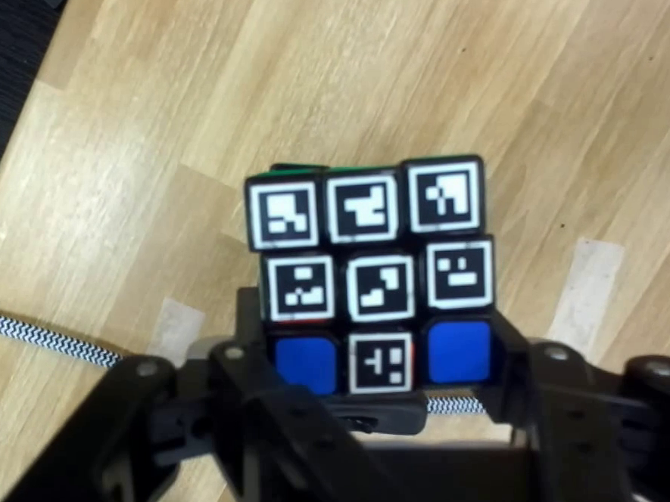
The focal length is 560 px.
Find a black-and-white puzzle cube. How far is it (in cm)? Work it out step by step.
Location: (459, 271)
Edges: (425, 276), (493, 271)
Size in pixels = √((493 - 425)² + (276 - 271)²) = 68 px
True size ≈ 1.6 cm
Depth = focal length · true size / size in pixels = 560 · 1.6 / 68 = 13.2 cm
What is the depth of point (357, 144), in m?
0.222
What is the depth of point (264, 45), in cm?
21.7
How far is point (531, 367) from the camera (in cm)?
11.8
